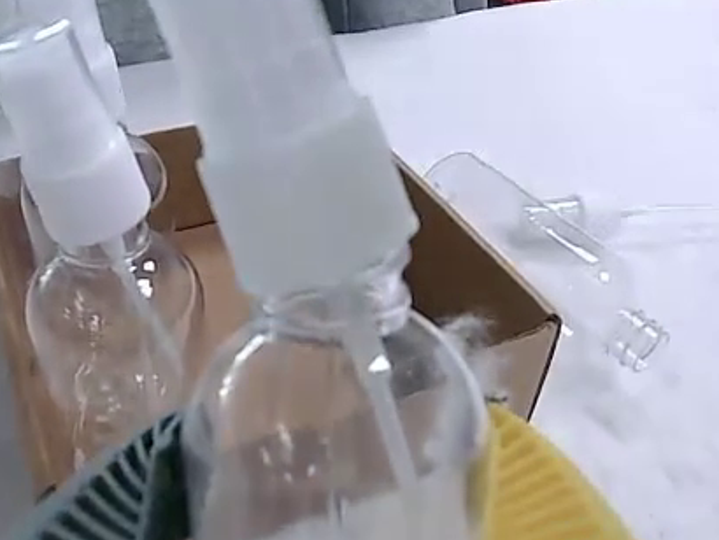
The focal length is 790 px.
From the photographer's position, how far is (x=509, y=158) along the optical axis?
44.6 cm

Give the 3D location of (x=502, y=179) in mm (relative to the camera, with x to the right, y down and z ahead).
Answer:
(75, -48, 425)

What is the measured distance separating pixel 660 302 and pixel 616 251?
0.04 metres

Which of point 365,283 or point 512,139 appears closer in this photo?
point 365,283

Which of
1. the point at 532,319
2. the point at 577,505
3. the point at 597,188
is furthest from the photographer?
the point at 597,188

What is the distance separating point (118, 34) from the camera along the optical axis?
20.35 inches

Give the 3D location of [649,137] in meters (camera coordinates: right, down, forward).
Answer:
(0.164, -0.075, 0.466)

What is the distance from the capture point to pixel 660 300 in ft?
1.19

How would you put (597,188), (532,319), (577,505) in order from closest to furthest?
(577,505) < (532,319) < (597,188)

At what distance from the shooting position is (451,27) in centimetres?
57.8

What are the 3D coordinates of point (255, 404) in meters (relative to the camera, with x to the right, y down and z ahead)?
(-0.015, 0.020, 0.115)

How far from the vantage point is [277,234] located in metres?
0.10

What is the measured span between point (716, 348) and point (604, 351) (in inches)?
1.80

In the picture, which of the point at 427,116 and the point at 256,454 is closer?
the point at 256,454

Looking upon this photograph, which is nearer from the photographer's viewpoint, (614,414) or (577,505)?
(577,505)

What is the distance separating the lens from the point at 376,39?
56.2 cm

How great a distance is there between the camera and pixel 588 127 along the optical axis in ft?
1.55

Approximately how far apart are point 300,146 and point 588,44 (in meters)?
0.51

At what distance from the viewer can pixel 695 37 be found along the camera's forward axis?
57.2 centimetres

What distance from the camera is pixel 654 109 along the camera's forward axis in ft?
1.61

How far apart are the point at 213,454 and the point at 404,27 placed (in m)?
0.51

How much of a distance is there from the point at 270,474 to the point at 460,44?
19.14 inches

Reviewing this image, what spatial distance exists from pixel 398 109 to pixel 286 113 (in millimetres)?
396
